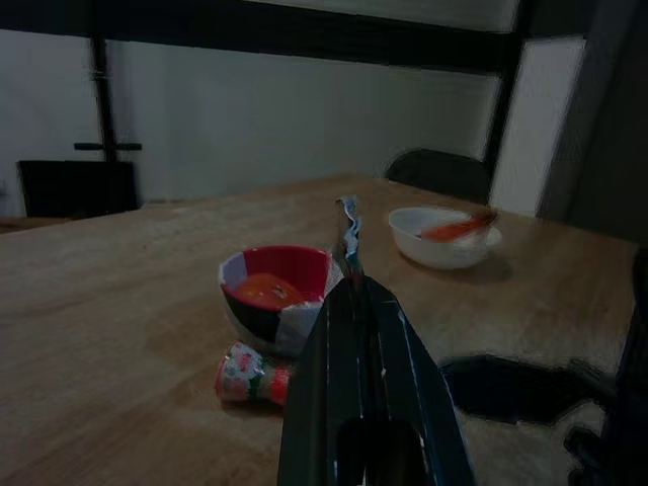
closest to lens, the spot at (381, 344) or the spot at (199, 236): spot at (381, 344)
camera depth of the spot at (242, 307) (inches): 12.2
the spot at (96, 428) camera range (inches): 10.4
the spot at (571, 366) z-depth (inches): 7.3
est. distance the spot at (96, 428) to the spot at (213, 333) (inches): 5.0
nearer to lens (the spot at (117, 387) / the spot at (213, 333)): spot at (117, 387)
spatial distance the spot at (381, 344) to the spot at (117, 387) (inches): 11.5
